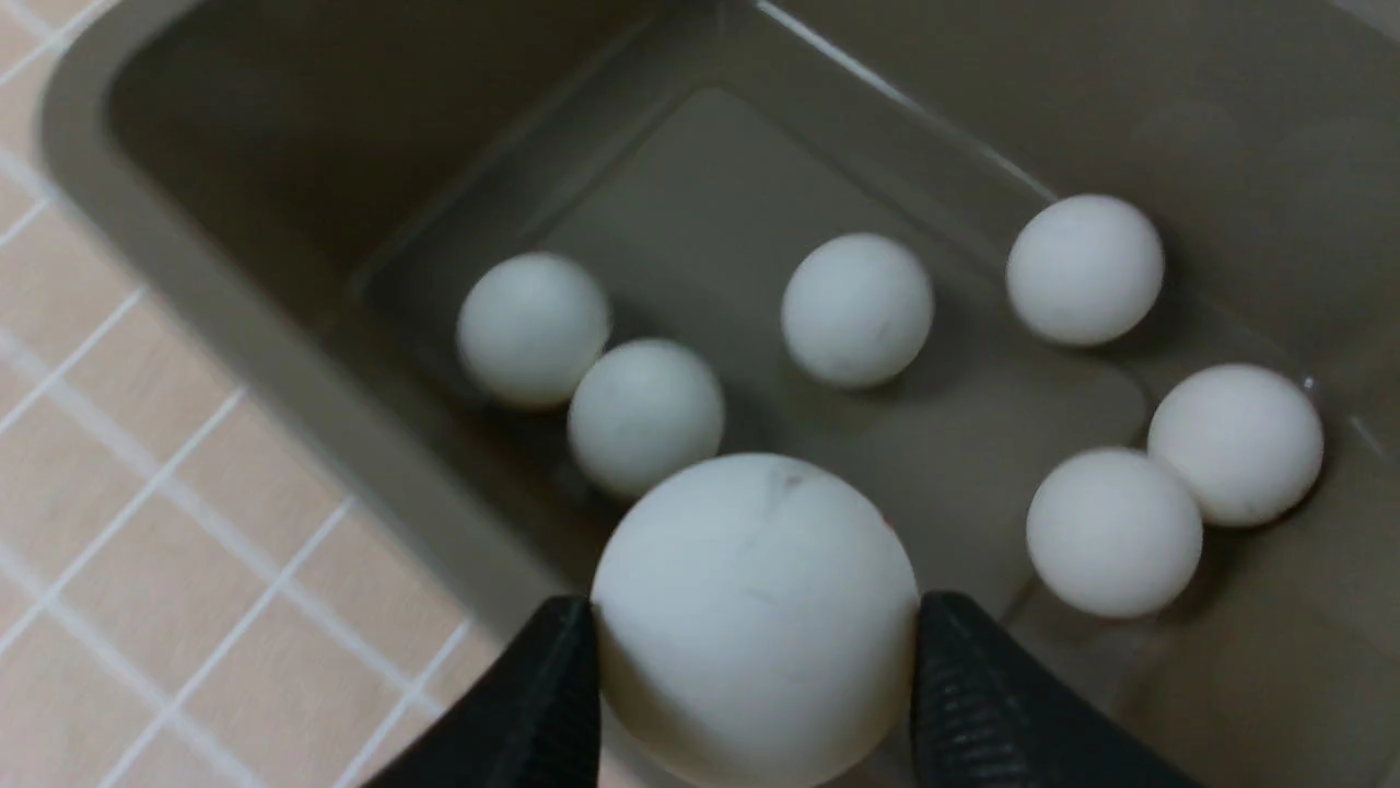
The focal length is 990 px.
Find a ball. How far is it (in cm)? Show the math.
Pixel: (858, 299)
Edges: (822, 381), (892, 241)
Size in pixels = √((892 − 822)² + (381 − 241)²) = 157 px
True size ≈ 4.1 cm
Depth = focal length × true size ÷ size in pixels = 990 × 4.1 ÷ 157 = 25.9 cm
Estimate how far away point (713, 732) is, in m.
0.11
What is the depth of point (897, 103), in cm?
31.9
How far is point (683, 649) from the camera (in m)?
0.11
